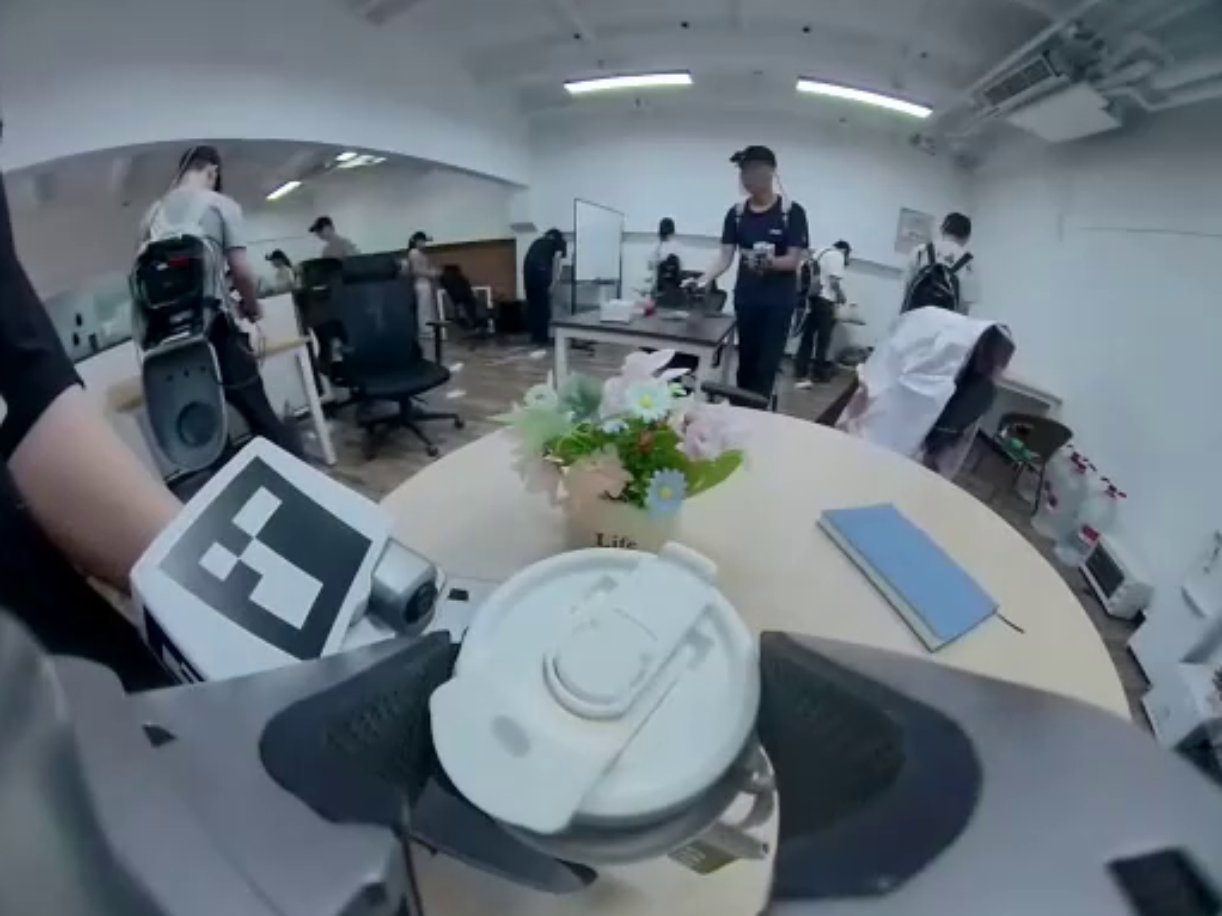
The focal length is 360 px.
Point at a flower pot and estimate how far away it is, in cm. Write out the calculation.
Location: (599, 522)
Endpoints: (569, 521), (676, 528)
Apparent span = √((676 - 569)² + (528 - 521)²) = 107 px
Real span ≈ 10.5 cm
Depth = focal length × real span / apparent span = 360 × 10.5 / 107 = 35.3 cm
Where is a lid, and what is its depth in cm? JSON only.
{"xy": [603, 692], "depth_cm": 7.2}
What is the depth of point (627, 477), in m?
0.31
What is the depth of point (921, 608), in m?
0.29
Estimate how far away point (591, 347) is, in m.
4.47
